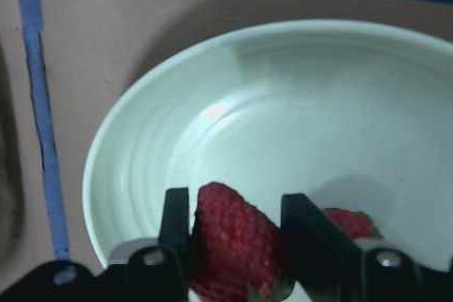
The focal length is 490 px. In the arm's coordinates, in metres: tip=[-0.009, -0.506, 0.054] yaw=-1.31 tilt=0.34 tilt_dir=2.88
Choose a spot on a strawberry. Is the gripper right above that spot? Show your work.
Strawberry: at (238, 257)
Where the gripper would land: (241, 216)
Error right in the picture ≈ 0.002 m
Error up in the picture ≈ 0.010 m (measured in the arm's xy plane; from this camera angle, the point appears below the landing spot)
Picture right, in the arm's axes = (cos(yaw), sin(yaw)) = (cos(-1.31), sin(-1.31)) = (0.258, -0.966)
Picture up, in the arm's axes = (-sin(yaw), cos(yaw)) = (0.966, 0.258)
Move = error right × picture right + error up × picture up = 0.002 × (0.258, -0.966) + 0.010 × (0.966, 0.258) = (0.010, 0.001) m
Goal = tip + move = (-0.009, -0.506) + (0.010, 0.001) = (0.001, -0.505) m
Length of the move = √(0.010² + 0.001²) = 0.010 m
Lined up (within 0.02 m)? 0.010 < 0.02, so yes
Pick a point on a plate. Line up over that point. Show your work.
Plate: at (381, 119)
Where the gripper would land: (241, 216)
Error right in the picture ≈ 0.046 m
Error up in the picture ≈ 0.015 m
Picture right, in the arm's axes = (cos(yaw), sin(yaw)) = (cos(-1.31), sin(-1.31)) = (0.258, -0.966)
Picture up, in the arm's axes = (-sin(yaw), cos(yaw)) = (0.966, 0.258)
Move = error right × picture right + error up × picture up = 0.046 × (0.258, -0.966) + 0.015 × (0.966, 0.258) = (0.026, -0.041) m
Goal = tip + move = (-0.009, -0.506) + (0.026, -0.041) = (0.017, -0.547) m
Length of the move = √(0.026² + (-0.041)²) = 0.049 m
Lined up already (within 0.02 m)? 0.049 ≥ 0.02, so no
